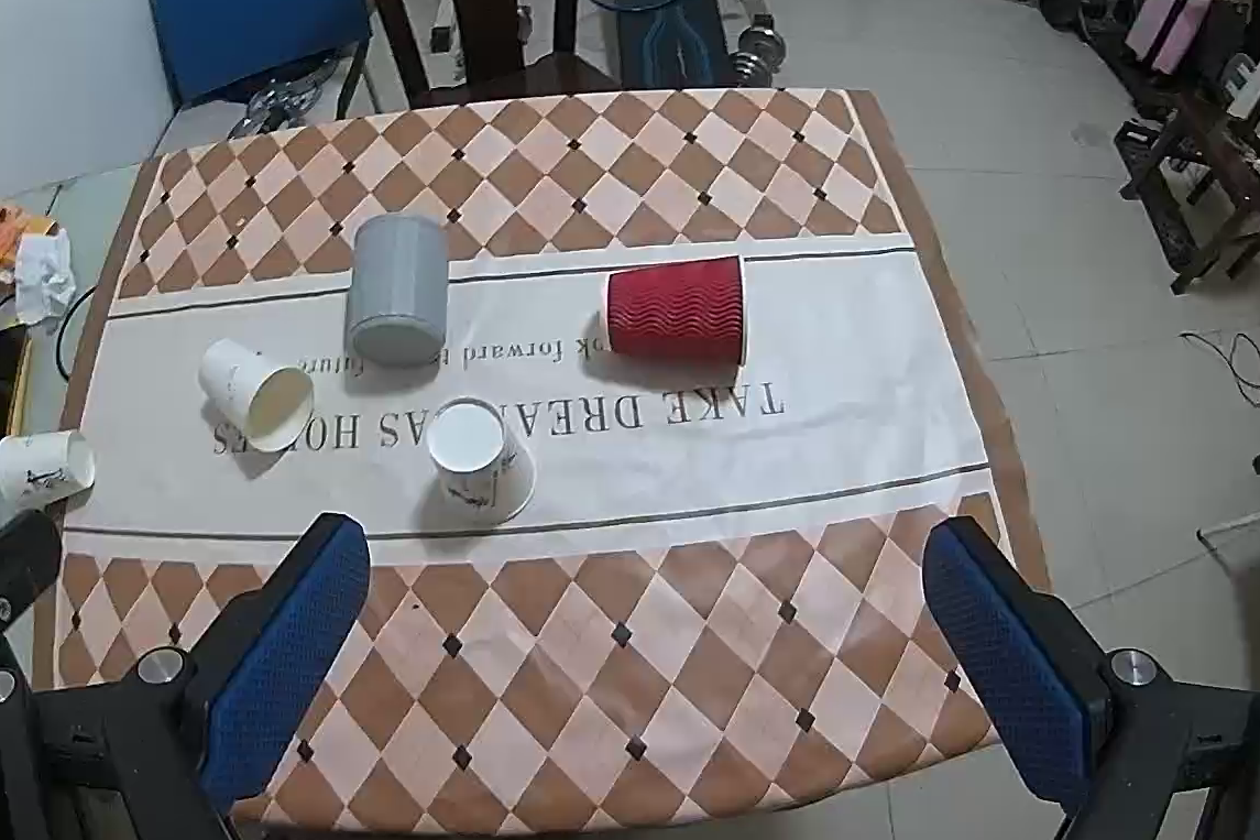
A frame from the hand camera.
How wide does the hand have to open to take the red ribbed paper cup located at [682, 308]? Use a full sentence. To fit around the red ribbed paper cup located at [682, 308], the fingers should spread 7.3 centimeters.
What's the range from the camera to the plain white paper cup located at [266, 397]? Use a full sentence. In camera coordinates, the plain white paper cup located at [266, 397] has a depth of 46.8 centimeters.
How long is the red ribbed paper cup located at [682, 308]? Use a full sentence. The maximum extent of the red ribbed paper cup located at [682, 308] is roughly 10.4 centimeters.
